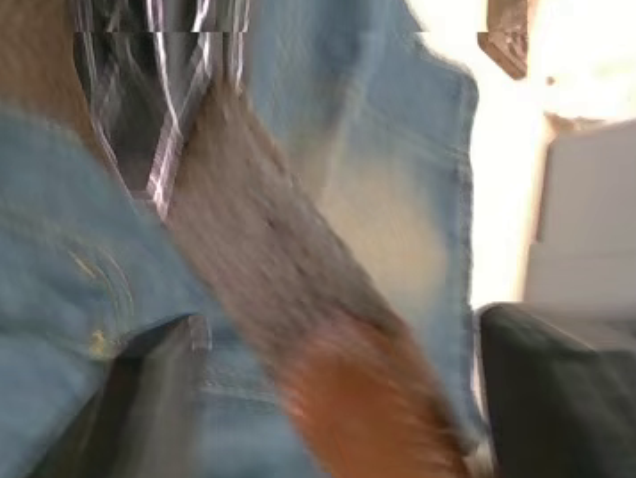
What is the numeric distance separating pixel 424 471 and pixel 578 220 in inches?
18.25

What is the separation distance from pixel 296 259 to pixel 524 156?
499mm

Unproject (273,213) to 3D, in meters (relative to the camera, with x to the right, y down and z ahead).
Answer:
(-0.007, -0.004, 0.108)

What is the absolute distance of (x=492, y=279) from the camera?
0.498 metres

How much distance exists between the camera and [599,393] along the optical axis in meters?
0.070

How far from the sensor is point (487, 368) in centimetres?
9.5

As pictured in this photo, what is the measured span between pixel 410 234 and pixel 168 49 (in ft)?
1.046

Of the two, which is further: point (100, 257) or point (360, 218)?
point (360, 218)

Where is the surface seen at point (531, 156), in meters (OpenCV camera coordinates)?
(0.175, -0.068, 0.585)

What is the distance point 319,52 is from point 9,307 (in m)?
0.209

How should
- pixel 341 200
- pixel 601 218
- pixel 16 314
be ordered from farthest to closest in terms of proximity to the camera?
pixel 601 218 → pixel 341 200 → pixel 16 314

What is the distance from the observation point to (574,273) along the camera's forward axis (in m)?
0.506

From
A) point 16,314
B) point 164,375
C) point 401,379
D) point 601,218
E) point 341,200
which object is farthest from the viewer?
point 601,218

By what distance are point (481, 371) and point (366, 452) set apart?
20 mm

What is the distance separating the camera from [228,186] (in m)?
0.107

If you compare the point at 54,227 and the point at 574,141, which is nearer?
the point at 54,227

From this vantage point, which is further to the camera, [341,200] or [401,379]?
[341,200]

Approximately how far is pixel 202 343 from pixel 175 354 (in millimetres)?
17

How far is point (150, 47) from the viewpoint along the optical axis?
4.05 inches

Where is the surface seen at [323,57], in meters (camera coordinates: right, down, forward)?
(0.003, -0.091, 0.355)

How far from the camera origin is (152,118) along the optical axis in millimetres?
106

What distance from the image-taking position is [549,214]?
54.1 cm

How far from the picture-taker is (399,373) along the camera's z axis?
0.321 ft
